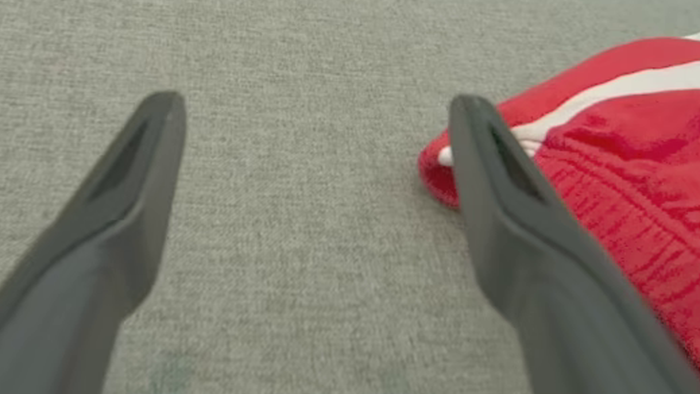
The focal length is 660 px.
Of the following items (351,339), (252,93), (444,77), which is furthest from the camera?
(444,77)

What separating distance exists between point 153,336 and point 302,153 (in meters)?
0.07

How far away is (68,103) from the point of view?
185 millimetres

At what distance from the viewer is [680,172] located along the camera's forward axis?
6.24 inches

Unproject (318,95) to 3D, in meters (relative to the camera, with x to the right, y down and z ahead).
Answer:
(-0.010, -0.034, 0.214)

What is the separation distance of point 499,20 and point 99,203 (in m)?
0.23

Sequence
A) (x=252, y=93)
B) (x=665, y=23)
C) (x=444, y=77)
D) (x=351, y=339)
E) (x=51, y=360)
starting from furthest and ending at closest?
(x=665, y=23) → (x=444, y=77) → (x=252, y=93) → (x=351, y=339) → (x=51, y=360)

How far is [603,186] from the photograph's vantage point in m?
0.16

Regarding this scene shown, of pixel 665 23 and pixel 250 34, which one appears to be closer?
pixel 250 34

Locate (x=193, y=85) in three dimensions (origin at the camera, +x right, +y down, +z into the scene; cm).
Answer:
(-4.9, -3.5, 20.3)

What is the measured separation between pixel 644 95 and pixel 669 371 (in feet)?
0.45

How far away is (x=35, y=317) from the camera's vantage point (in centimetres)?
6.9

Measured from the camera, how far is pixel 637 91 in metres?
0.19

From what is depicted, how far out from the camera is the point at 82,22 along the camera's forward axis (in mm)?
211

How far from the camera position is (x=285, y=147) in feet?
0.64

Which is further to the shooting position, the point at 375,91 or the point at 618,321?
the point at 375,91

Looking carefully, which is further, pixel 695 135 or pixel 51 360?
pixel 695 135

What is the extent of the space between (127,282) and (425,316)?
0.10m

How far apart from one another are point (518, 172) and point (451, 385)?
0.08m

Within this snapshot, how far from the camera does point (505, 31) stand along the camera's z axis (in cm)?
27.1

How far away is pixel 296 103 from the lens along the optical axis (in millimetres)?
209

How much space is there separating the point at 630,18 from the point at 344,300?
22.5cm

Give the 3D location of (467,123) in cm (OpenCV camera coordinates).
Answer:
(1.7, -1.1, 9.8)
